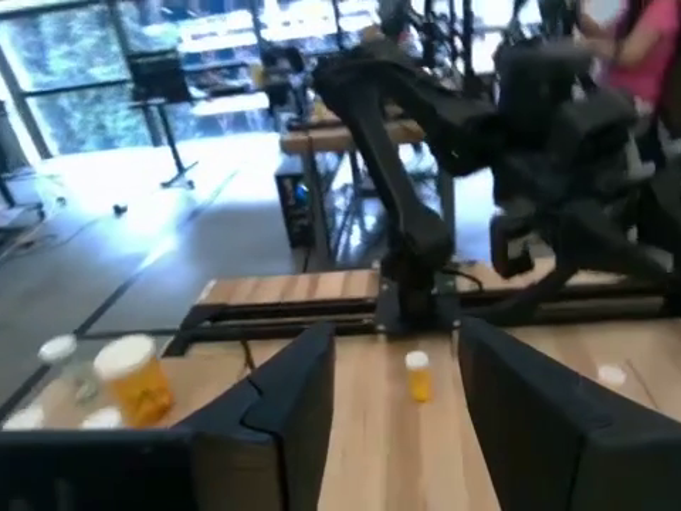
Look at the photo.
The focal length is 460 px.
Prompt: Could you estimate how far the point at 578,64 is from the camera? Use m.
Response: roughly 0.367 meters

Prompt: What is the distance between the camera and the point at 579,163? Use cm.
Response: roughly 34.5 centimeters

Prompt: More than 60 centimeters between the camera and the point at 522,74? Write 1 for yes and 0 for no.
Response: 0

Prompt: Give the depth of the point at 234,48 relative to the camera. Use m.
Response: roughly 3.909 meters

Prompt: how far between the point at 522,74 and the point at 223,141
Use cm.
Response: roughly 422.7 centimeters

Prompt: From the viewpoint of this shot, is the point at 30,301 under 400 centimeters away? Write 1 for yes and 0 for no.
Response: 1

